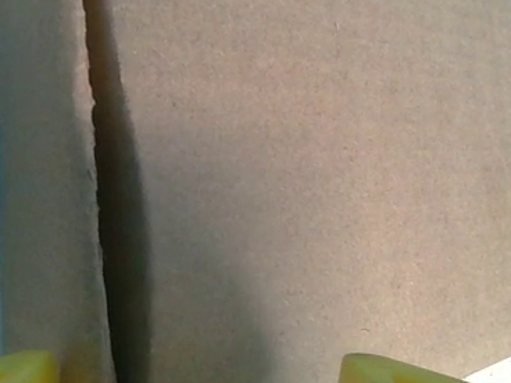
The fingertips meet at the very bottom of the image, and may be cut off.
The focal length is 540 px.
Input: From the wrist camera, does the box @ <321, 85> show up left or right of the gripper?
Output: Right.
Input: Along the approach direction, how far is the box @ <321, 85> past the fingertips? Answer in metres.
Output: 0.053 meters.
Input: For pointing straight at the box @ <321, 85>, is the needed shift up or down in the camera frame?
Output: Up.
